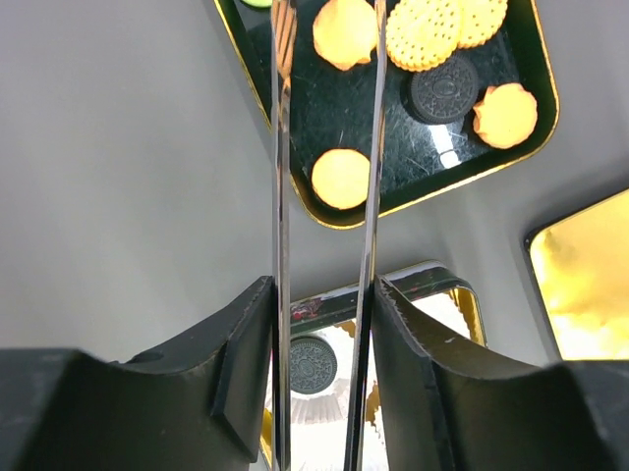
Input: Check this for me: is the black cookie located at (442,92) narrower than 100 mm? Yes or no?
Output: yes
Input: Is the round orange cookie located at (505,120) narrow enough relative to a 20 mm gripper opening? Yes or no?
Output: no
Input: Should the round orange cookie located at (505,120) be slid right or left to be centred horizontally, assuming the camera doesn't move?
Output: left
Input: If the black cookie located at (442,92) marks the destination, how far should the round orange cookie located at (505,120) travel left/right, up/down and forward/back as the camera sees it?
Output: left by 43 mm, then up by 17 mm, then back by 2 mm
